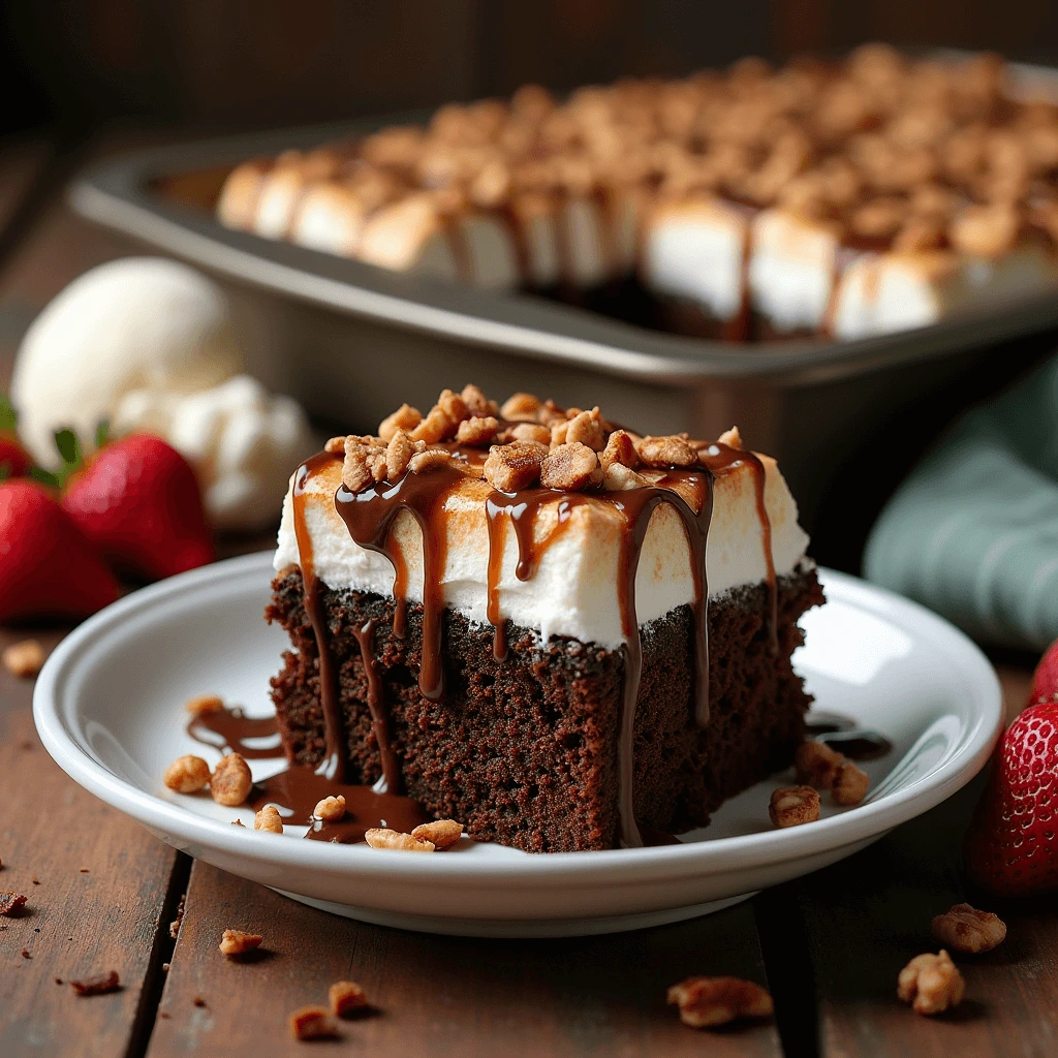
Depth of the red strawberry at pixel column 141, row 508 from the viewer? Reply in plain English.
The distance between the lens and the red strawberry at pixel column 141, row 508 is 52.4 centimeters.
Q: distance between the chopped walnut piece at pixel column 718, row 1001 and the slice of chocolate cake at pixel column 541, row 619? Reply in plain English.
Going straight from the chopped walnut piece at pixel column 718, row 1001 to the slice of chocolate cake at pixel column 541, row 619 covers 6.9 centimeters.
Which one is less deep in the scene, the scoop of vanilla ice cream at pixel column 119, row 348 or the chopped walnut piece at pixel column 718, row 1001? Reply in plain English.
Measured from the camera, the closer of the scoop of vanilla ice cream at pixel column 119, row 348 and the chopped walnut piece at pixel column 718, row 1001 is the chopped walnut piece.
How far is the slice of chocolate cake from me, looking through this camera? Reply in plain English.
The picture puts the slice of chocolate cake at a depth of 37.5 centimeters.
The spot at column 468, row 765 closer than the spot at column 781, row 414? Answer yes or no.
yes
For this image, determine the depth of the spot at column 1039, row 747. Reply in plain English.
The spot at column 1039, row 747 lies at roughly 37.9 centimeters from the camera.
